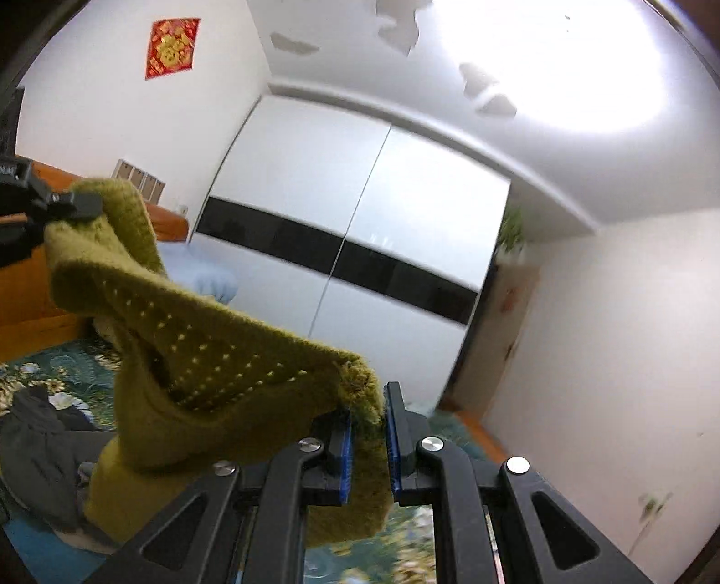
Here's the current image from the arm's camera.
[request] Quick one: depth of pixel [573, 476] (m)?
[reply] Approximately 1.16 m
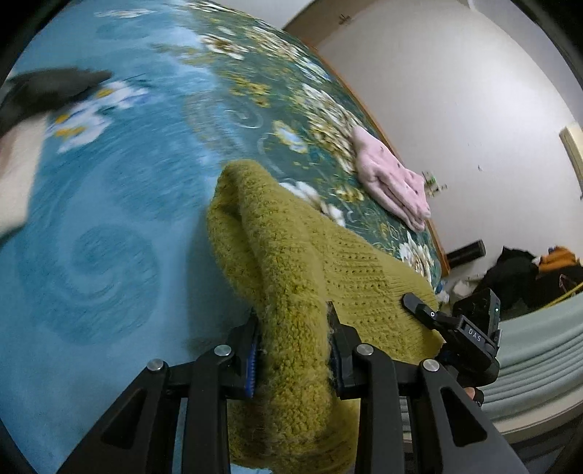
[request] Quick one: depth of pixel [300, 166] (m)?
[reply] Approximately 0.38 m
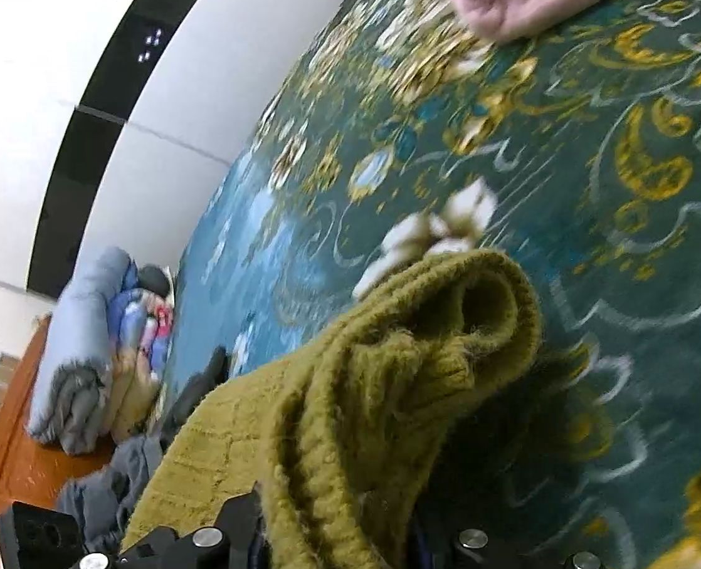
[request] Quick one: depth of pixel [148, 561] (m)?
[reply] Approximately 0.06 m
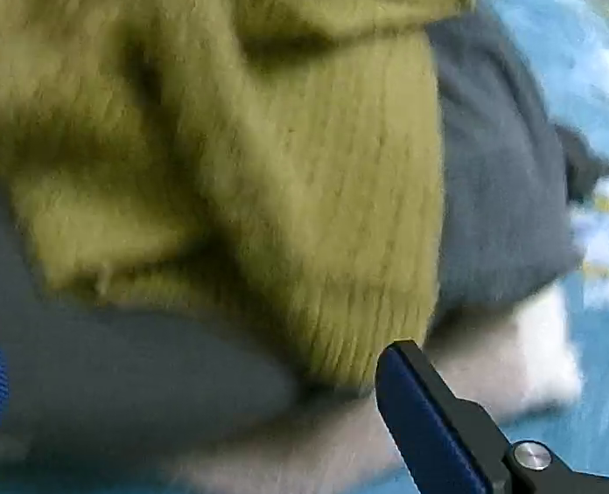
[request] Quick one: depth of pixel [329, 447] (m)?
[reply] Approximately 0.15 m
